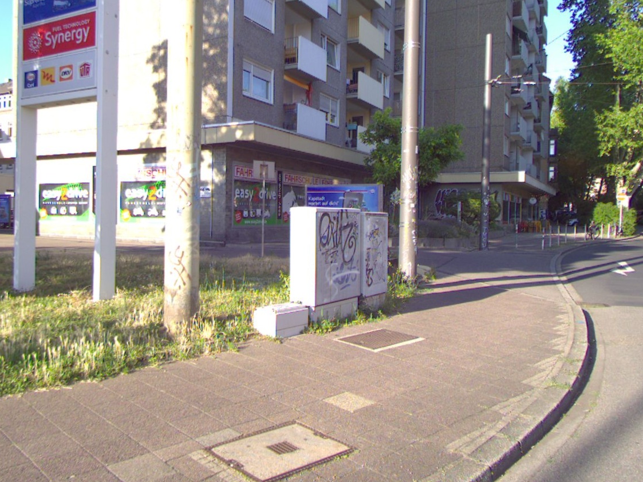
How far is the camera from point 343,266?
23.7ft

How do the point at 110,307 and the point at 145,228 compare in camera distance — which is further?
the point at 145,228

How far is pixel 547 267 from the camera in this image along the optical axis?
17.2 m

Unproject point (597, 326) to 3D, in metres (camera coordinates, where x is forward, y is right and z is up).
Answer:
(8.55, 3.85, -1.15)

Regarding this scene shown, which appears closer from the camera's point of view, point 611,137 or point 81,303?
point 81,303

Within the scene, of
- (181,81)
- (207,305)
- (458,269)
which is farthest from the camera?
(458,269)

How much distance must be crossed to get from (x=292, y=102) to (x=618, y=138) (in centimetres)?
3665

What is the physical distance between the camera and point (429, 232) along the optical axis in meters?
22.6

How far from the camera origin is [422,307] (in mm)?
8417

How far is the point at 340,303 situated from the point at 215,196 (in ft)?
45.6

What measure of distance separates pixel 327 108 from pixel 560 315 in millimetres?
20906

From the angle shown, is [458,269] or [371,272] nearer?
[371,272]

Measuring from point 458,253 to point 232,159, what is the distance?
27.5ft

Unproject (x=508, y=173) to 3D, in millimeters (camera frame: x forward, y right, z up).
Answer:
(39719, 12410, 4388)

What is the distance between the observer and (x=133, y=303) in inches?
270

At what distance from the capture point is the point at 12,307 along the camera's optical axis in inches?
254

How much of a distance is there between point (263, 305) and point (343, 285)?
1.05 metres

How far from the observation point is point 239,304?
7269mm

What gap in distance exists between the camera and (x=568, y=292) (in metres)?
12.0

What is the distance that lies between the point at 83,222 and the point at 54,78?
679 inches

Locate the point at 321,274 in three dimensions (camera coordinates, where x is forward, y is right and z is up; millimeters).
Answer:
(6734, -15, -377)

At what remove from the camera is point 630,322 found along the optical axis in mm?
8883

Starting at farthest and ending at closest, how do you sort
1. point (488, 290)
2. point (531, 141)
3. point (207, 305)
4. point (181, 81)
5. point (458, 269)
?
point (531, 141), point (458, 269), point (488, 290), point (207, 305), point (181, 81)
